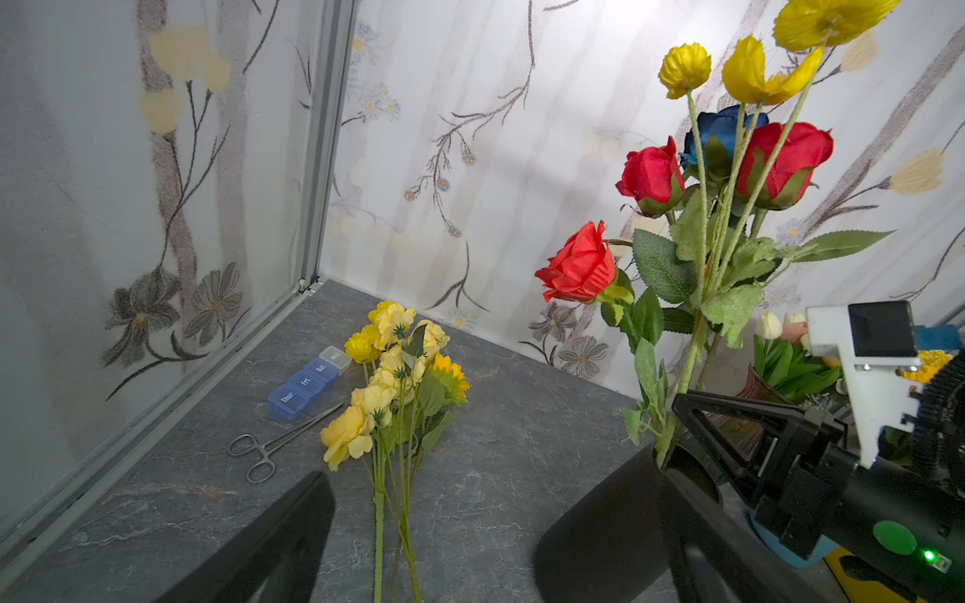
**Question:** Along the line the hand is pointing, how far ahead of the fingertips does the blue pill box at x=307, y=384 lie?
**Answer:** 278 millimetres

**Question:** How far sideways must you move the gripper to be aligned with the blue pill box at x=307, y=384?
**Answer:** left: 235 millimetres

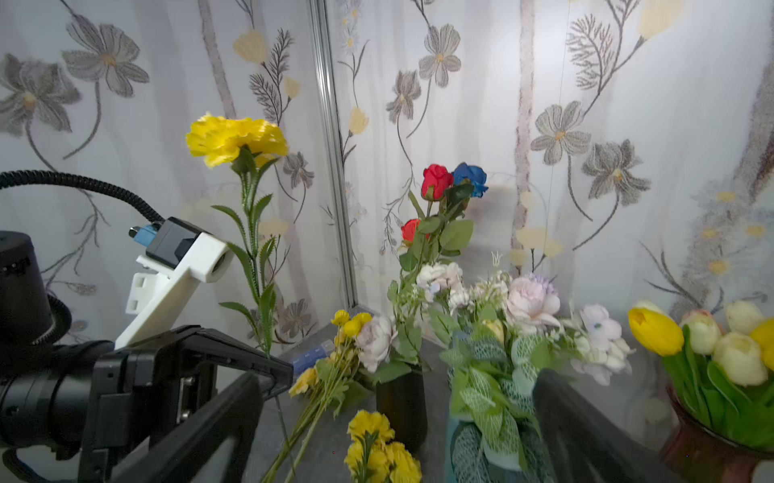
**Question:** Along the line the hand is pointing, how far ahead of the fingertips does the black vase at x=400, y=401 lie?
**Answer:** 227 millimetres

**Question:** How far sideways must you move the gripper to be aligned with the black vase at x=400, y=401?
**Answer:** right: 11 millimetres

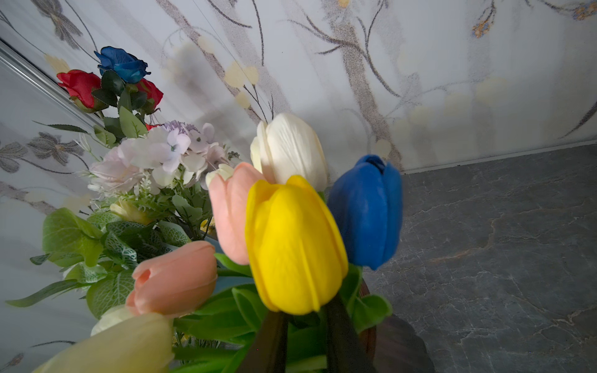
**Question:** Along the line the hand is pointing, how far ahead of the fingertips does the pink tulip at x=231, y=210 lie?
**Answer:** 15 millimetres

**Question:** How far sideways must you move the gripper to be aligned with the white tulip at x=291, y=148?
**Answer:** left: 7 millimetres

